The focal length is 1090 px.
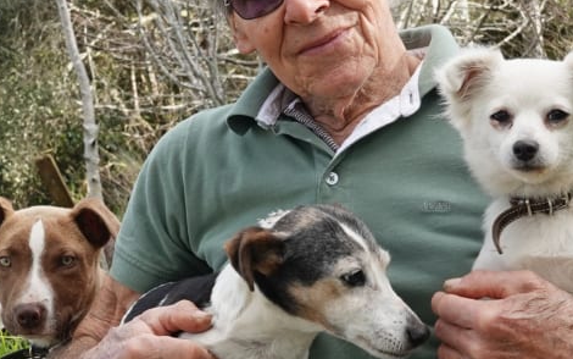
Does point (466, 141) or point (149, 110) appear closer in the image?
point (466, 141)

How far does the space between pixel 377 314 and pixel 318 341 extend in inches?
11.0

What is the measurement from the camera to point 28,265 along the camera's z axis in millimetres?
2796

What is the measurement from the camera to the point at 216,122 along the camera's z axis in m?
2.63

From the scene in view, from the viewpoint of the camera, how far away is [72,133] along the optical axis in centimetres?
1714

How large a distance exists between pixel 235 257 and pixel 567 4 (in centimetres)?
745

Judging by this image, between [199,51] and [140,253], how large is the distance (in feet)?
18.2

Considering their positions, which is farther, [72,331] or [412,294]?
[72,331]

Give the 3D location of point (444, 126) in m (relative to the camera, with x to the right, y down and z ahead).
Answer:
(0.35, -0.12, 2.39)

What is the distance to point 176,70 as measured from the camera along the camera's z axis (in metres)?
9.35

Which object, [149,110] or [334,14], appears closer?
[334,14]

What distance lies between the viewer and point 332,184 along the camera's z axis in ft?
7.74

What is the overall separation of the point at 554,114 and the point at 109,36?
40.8 ft

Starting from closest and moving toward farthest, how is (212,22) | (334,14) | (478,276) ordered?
(478,276)
(334,14)
(212,22)

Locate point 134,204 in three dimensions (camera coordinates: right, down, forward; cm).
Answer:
(-37, 6, 269)

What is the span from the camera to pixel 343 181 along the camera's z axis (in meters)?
2.36

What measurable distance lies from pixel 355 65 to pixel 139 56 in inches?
405

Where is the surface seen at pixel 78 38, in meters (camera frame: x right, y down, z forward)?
(-2.93, -1.98, 15.49)

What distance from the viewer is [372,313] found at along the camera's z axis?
80.4 inches

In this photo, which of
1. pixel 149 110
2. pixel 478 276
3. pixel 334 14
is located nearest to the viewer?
pixel 478 276

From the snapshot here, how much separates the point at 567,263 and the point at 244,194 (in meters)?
0.75

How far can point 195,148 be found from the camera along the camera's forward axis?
2601 mm

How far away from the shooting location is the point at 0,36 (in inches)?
662
